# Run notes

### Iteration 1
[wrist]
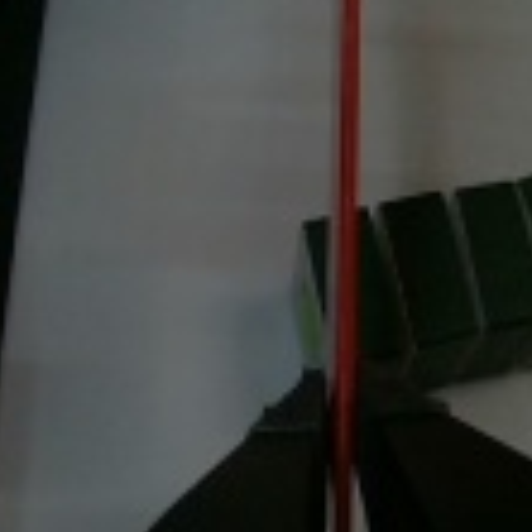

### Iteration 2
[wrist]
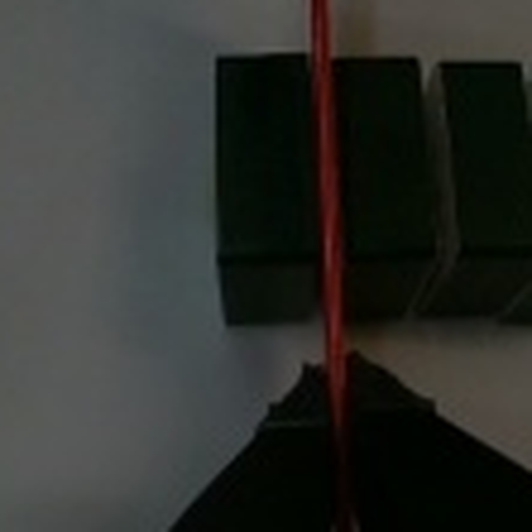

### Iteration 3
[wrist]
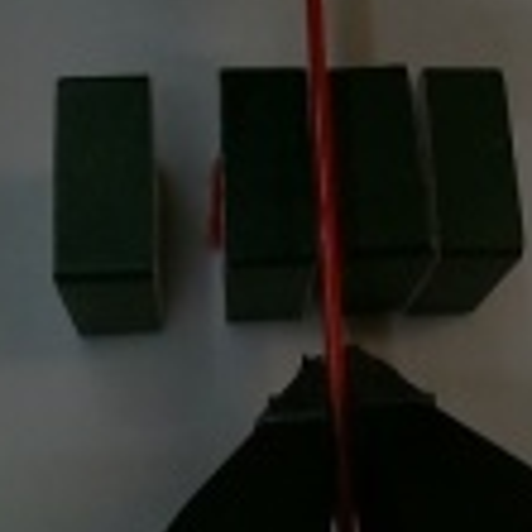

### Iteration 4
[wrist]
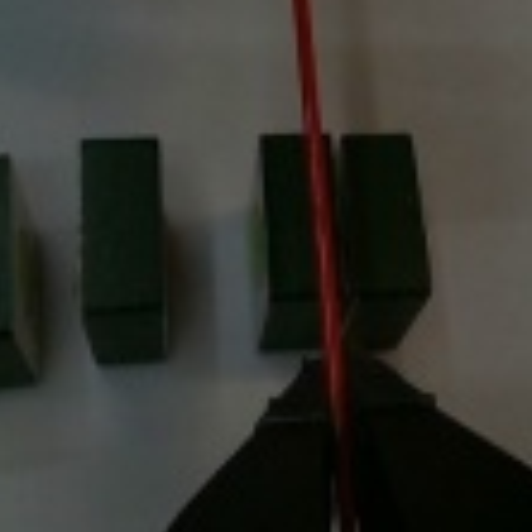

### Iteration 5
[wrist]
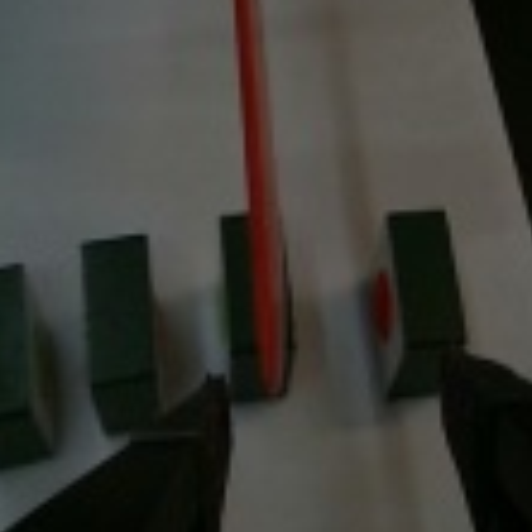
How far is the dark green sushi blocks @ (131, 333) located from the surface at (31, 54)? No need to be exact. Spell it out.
one hundred eighteen millimetres
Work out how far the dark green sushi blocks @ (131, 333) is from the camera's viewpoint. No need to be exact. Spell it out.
two hundred nine millimetres
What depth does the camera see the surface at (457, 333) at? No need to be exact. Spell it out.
two hundred ten millimetres
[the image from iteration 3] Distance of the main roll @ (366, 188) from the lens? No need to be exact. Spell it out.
one hundred fifty-two millimetres
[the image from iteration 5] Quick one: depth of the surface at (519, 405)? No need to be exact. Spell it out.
one hundred eight millimetres
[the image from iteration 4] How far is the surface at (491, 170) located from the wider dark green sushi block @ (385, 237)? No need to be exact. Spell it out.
sixty-nine millimetres
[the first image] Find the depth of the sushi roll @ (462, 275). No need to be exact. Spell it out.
one hundred ninety-five millimetres
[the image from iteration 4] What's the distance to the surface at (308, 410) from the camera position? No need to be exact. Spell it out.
one hundred twelve millimetres
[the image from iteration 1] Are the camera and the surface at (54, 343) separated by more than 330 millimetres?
no
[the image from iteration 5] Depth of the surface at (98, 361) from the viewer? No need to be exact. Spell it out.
two hundred six millimetres
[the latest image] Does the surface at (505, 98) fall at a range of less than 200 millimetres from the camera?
no
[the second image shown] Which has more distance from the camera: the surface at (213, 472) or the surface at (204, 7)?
the surface at (204, 7)
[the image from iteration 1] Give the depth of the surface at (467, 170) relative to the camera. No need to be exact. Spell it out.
two hundred forty-eight millimetres
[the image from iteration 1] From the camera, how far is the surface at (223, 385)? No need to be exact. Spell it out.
two hundred nineteen millimetres
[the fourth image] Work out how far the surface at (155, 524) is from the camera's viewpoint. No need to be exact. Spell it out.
one hundred eighty-eight millimetres
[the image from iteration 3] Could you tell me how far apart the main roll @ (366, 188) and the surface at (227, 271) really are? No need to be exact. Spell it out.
thirty-one millimetres
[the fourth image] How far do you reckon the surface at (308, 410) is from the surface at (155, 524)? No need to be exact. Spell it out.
eighty-nine millimetres
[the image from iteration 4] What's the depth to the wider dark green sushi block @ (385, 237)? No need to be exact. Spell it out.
one hundred seventy-four millimetres
